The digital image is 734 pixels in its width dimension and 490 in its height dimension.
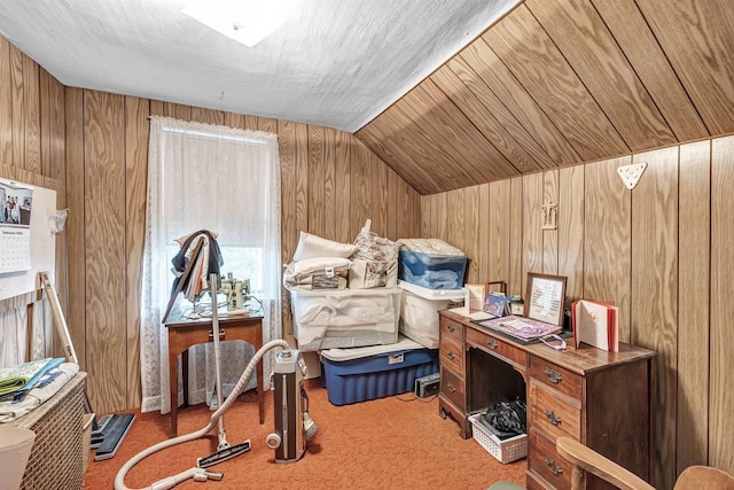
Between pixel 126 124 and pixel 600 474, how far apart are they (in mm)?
3207

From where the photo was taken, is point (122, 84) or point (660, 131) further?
point (122, 84)

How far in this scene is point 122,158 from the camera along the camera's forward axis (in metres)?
2.34

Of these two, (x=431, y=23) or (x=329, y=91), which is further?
(x=329, y=91)

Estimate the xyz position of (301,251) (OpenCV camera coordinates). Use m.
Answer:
(-0.54, 0.06, 2.64)

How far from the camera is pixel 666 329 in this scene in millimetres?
1529

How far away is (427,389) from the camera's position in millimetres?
2547

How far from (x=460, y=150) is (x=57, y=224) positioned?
2752 millimetres

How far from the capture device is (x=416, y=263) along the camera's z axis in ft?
8.74

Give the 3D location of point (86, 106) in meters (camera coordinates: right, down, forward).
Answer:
(-1.97, -0.97, 2.26)

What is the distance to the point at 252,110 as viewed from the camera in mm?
2590

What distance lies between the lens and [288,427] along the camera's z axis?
71.4 inches

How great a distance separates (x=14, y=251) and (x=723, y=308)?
10.9 ft

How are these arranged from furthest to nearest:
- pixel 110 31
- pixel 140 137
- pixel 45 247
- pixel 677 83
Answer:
1. pixel 140 137
2. pixel 45 247
3. pixel 110 31
4. pixel 677 83

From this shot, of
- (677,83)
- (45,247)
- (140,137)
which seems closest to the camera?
(677,83)

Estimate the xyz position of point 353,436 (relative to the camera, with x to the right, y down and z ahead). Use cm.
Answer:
(-8, 123, 205)

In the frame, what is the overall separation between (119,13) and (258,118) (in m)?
1.27

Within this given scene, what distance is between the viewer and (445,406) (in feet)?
7.38

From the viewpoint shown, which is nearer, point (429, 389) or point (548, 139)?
point (548, 139)

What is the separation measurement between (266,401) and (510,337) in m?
1.90

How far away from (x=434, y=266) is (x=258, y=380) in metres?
1.53

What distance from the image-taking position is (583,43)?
1332 millimetres

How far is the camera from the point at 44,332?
1964 millimetres
